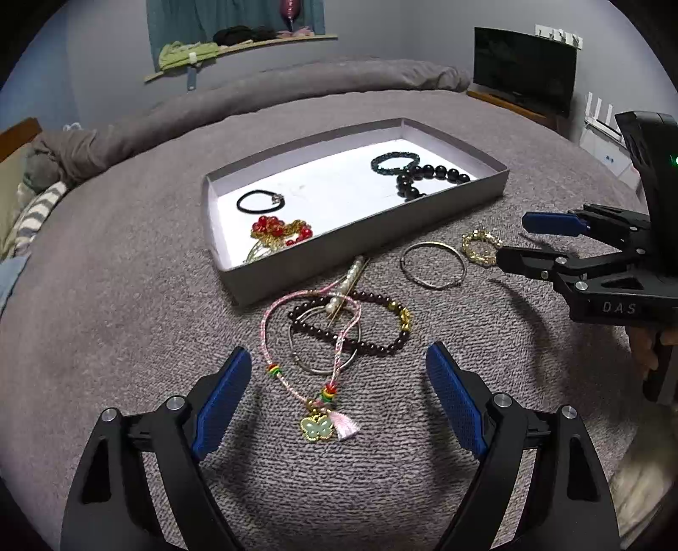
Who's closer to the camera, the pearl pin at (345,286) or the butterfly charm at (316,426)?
The butterfly charm

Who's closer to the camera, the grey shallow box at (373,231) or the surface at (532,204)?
The grey shallow box at (373,231)

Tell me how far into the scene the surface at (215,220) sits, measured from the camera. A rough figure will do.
23 cm

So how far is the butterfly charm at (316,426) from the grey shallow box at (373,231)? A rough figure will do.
13 cm

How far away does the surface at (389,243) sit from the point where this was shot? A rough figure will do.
20 cm

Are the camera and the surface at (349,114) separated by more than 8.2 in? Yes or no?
Yes

